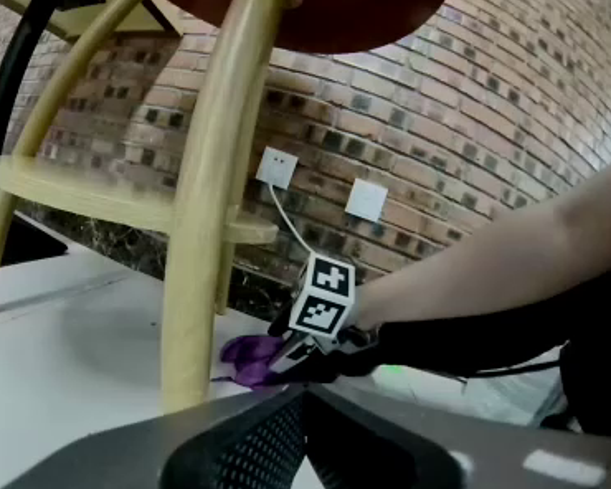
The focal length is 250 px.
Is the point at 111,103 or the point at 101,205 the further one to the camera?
the point at 111,103

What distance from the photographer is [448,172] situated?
60.4 centimetres

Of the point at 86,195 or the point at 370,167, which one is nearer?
the point at 86,195

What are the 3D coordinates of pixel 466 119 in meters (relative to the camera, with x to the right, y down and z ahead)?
(0.434, -0.353, 0.587)

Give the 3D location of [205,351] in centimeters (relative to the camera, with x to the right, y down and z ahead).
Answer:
(-6.8, 7.0, 15.2)

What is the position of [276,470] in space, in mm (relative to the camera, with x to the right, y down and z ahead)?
(-12, 86, 73)

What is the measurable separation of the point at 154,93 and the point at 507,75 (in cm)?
104.2

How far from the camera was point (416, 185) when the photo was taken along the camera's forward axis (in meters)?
0.612

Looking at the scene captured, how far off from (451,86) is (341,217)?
19.12 inches

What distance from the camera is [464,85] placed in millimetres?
577

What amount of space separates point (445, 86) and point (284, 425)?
31.92 inches

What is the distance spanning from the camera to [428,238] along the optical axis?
2.042ft

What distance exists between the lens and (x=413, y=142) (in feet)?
1.978

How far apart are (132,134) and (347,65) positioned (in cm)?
63.4

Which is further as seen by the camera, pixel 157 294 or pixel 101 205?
pixel 157 294

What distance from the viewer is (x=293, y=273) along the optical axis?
65.9 cm

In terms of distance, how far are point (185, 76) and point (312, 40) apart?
37.6 centimetres

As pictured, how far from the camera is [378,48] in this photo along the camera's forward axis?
58.5cm

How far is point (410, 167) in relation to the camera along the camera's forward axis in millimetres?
609

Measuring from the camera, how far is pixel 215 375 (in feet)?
1.331

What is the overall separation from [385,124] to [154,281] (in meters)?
0.755
